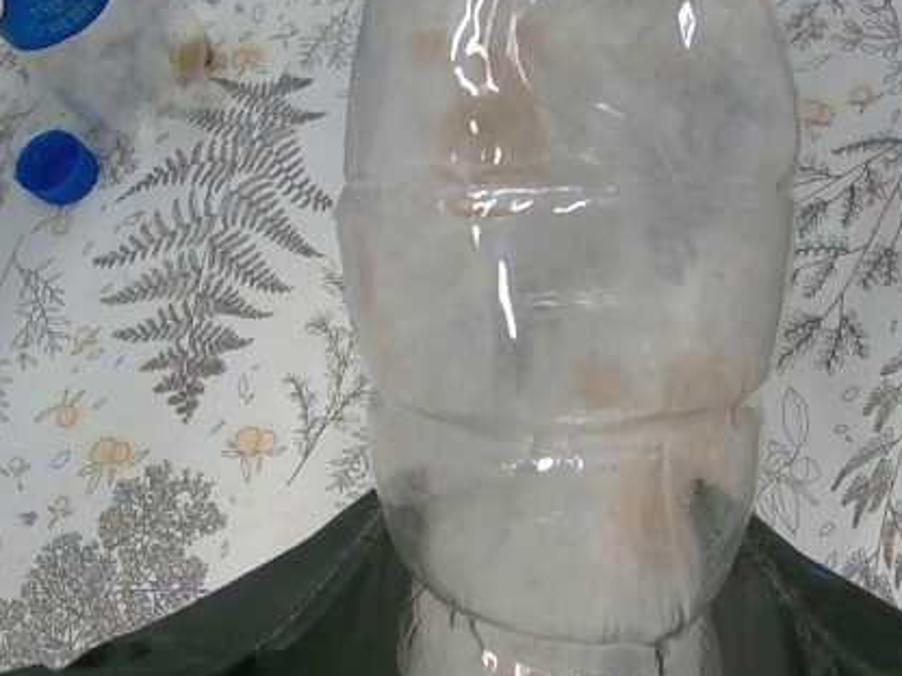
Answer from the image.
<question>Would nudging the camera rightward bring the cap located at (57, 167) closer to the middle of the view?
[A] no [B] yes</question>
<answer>[A] no</answer>
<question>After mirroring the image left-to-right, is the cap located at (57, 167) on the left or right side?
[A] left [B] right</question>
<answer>[B] right</answer>
